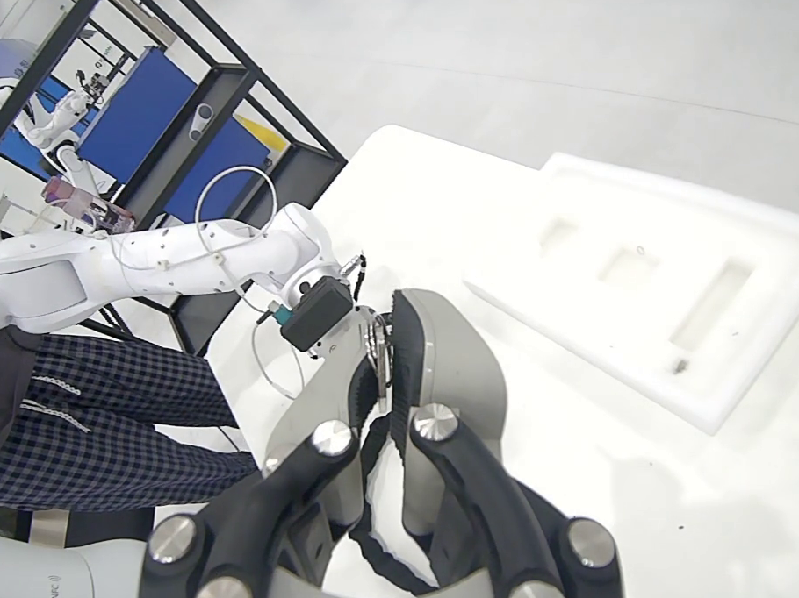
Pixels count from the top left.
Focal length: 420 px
Query: Whats the length of the tray
[centimeters] Roughly is fine.
Result: about 30 cm
